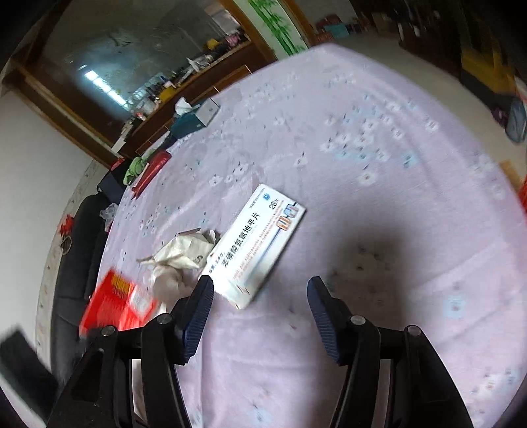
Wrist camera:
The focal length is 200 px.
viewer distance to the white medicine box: 178mm
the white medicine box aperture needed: 52mm
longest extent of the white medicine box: 110mm
